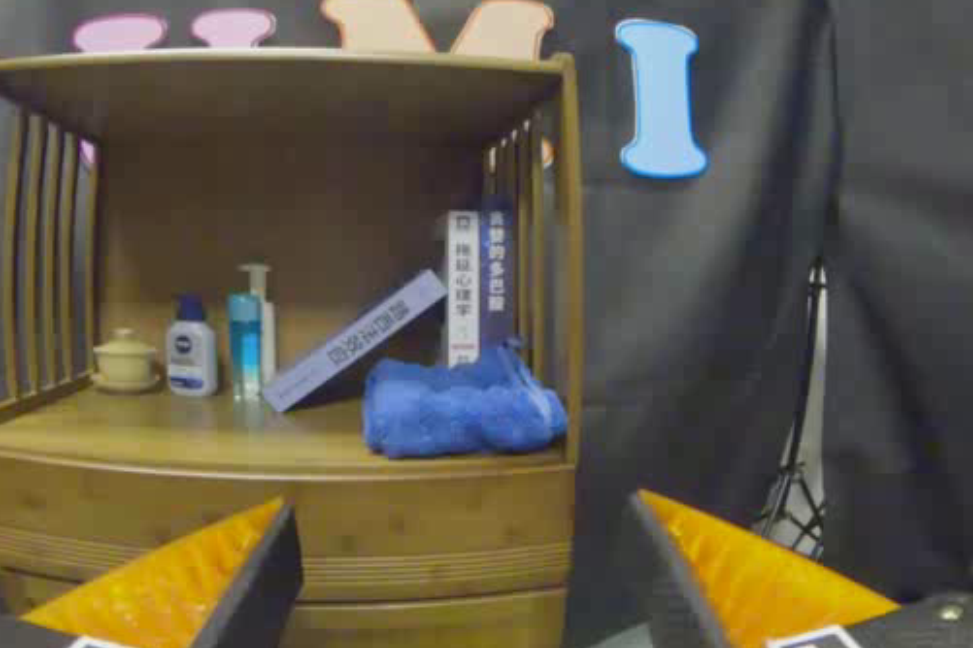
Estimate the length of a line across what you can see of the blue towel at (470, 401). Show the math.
Physical size: about 16.0 cm
Edges: (365, 406), (559, 398)
Size in pixels = sqrt((559 - 365)^2 + (406 - 398)^2) = 194 px
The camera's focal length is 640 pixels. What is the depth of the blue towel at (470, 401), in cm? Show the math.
Depth = focal length * physical size / size in pixels = 640 * 16.0 / 194 = 52.8 cm
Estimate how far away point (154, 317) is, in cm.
77.9
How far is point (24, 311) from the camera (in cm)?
56.1
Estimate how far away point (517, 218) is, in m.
0.68
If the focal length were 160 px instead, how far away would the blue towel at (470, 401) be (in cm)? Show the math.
Depth = focal length * physical size / size in pixels = 160 * 16.0 / 194 = 13.2 cm
